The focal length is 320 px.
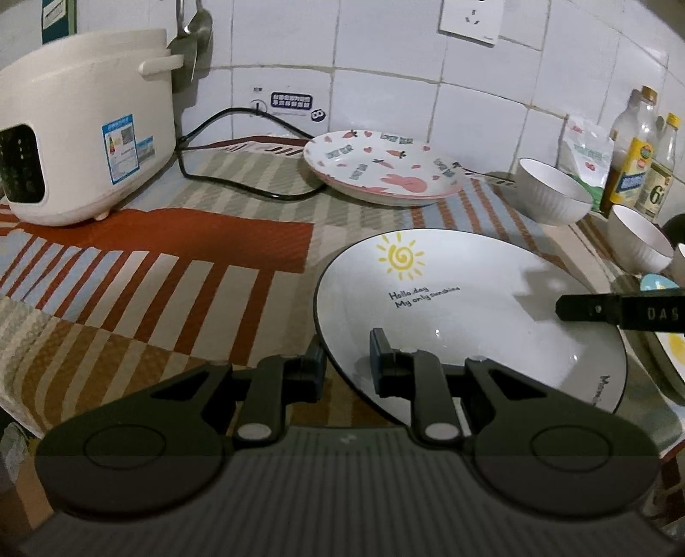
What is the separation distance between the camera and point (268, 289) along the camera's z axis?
9.36 inches

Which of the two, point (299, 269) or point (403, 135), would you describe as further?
point (403, 135)

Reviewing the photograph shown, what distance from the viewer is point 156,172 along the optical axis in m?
0.372

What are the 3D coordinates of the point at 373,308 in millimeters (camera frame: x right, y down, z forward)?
(18, 28, 202)

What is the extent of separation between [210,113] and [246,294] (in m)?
0.358

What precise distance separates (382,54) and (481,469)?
46.3 centimetres

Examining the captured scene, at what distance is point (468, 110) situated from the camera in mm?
413

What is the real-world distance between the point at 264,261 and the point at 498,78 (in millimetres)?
415

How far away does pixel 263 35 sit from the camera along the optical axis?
1.171 feet

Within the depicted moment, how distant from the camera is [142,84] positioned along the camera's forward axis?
260mm

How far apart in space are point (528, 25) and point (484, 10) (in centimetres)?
7.4

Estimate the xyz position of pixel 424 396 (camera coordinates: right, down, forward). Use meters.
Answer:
(0.020, 0.034, 0.074)

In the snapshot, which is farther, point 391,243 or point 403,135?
point 403,135

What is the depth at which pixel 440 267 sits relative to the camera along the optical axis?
0.237 m

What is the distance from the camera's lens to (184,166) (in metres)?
0.388

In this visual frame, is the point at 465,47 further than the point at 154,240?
Yes

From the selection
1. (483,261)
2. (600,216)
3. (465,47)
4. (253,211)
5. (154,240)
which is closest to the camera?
(483,261)

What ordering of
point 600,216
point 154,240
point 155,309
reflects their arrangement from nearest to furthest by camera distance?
point 155,309, point 154,240, point 600,216

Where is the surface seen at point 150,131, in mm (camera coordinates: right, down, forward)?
(-230, -157, 303)

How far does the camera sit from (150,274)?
0.762ft

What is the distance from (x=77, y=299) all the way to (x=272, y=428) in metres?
0.254

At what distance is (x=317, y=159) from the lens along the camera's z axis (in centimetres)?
38.2

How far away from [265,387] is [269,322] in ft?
0.454
